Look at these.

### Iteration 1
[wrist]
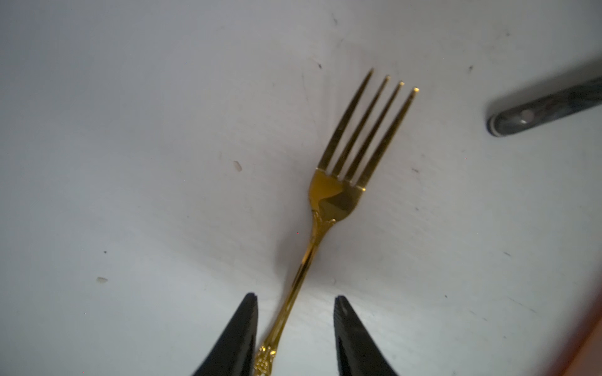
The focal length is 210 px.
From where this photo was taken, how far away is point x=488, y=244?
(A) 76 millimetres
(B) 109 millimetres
(B) 109 millimetres

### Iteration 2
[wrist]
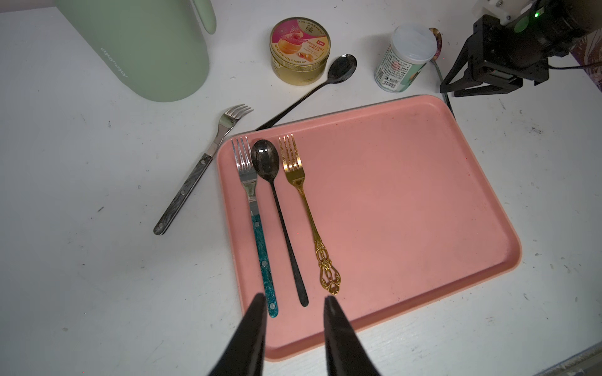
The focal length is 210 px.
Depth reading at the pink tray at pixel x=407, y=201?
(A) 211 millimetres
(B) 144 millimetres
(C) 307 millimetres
(C) 307 millimetres
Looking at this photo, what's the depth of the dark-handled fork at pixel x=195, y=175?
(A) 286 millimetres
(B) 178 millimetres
(A) 286 millimetres

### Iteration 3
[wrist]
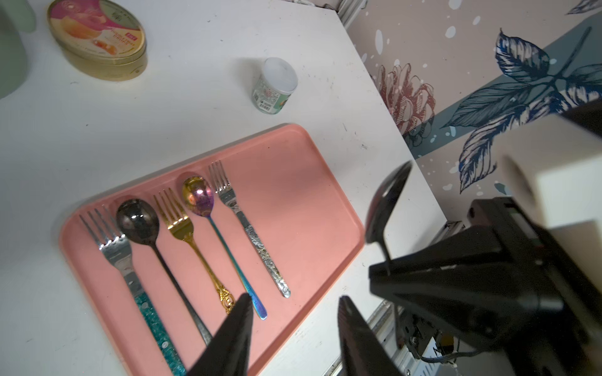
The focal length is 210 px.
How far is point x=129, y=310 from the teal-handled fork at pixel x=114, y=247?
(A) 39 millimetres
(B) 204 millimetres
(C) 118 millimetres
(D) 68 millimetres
(D) 68 millimetres
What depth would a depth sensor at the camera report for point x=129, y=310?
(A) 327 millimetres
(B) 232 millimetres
(B) 232 millimetres
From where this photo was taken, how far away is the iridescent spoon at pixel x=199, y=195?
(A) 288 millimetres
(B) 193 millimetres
(A) 288 millimetres

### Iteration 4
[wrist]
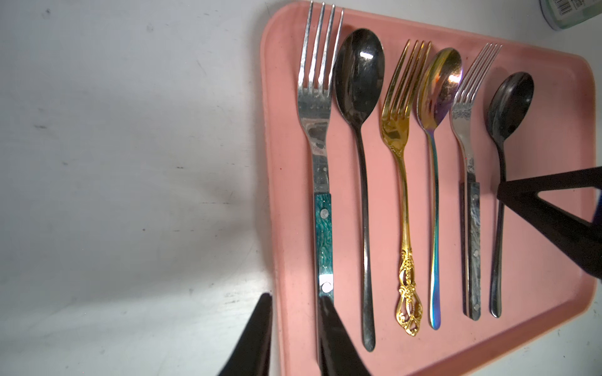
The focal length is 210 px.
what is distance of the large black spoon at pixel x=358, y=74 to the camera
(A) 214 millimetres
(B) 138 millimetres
(B) 138 millimetres
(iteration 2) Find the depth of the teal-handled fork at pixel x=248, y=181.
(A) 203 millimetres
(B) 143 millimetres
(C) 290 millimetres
(C) 290 millimetres
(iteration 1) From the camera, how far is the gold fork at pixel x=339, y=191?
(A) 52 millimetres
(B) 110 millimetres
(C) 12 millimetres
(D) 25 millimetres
(B) 110 millimetres
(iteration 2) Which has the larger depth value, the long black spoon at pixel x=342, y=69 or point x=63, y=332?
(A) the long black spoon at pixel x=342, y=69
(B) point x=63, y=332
(A) the long black spoon at pixel x=342, y=69
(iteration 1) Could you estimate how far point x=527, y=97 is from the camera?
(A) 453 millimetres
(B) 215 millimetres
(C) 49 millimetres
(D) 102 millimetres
(D) 102 millimetres
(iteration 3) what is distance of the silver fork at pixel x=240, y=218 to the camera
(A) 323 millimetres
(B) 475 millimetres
(A) 323 millimetres
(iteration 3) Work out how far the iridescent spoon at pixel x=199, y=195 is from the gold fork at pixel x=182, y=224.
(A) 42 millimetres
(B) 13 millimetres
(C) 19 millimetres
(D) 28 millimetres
(A) 42 millimetres
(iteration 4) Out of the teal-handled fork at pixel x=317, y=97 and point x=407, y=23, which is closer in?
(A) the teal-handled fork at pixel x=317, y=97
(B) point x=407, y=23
(A) the teal-handled fork at pixel x=317, y=97
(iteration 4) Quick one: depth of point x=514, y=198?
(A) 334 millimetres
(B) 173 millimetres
(B) 173 millimetres
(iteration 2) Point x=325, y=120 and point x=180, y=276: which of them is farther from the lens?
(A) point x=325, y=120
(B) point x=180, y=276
(A) point x=325, y=120
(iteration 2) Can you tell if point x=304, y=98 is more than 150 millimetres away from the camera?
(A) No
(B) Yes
(B) Yes
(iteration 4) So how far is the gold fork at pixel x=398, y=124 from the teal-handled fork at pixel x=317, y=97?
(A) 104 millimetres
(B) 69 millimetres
(B) 69 millimetres
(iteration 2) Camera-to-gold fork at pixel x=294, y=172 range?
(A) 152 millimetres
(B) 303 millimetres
(B) 303 millimetres
